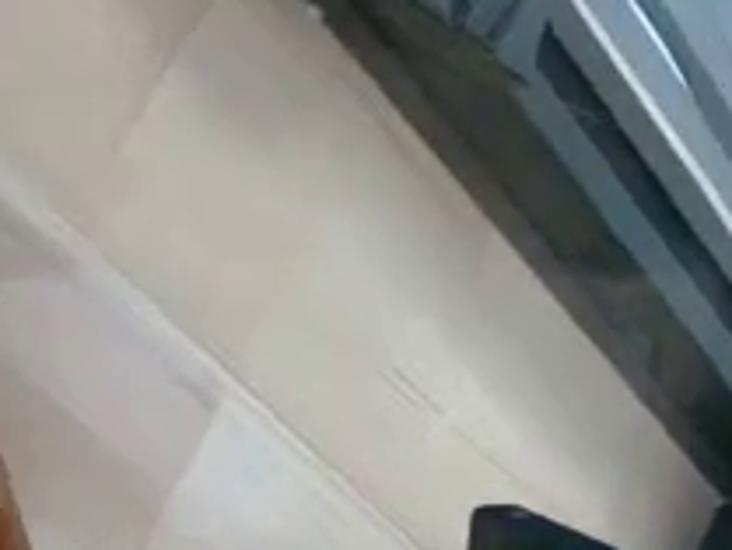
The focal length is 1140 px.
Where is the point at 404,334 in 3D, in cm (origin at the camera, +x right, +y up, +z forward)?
(0.5, -0.9, 17.6)

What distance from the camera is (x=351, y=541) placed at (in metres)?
0.168

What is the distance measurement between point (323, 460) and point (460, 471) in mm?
29

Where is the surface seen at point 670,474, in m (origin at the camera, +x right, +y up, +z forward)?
(0.055, -0.037, 0.226)

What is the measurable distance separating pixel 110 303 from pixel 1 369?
0.017m

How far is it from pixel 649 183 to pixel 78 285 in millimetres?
95

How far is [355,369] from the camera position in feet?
0.554

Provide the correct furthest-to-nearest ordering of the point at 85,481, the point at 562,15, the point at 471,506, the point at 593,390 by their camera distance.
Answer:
the point at 593,390 → the point at 471,506 → the point at 562,15 → the point at 85,481

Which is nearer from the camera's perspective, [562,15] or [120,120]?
[120,120]

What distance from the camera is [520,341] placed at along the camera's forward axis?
196mm

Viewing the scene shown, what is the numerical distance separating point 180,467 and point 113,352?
18mm

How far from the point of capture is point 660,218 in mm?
194

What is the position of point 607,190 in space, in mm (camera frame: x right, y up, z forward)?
(35, 12, 185)

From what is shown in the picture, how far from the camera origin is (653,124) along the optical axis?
188 millimetres

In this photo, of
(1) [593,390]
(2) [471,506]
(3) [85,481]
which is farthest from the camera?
(1) [593,390]

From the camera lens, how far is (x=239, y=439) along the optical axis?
0.153 m

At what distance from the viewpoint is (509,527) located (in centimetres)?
10.6

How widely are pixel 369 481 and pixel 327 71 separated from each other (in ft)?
0.194

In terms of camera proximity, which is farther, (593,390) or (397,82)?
(593,390)

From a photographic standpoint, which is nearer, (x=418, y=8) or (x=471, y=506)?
(x=418, y=8)

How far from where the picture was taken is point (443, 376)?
0.182 m

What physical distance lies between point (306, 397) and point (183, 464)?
0.023m

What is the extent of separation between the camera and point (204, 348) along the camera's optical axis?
0.491 ft
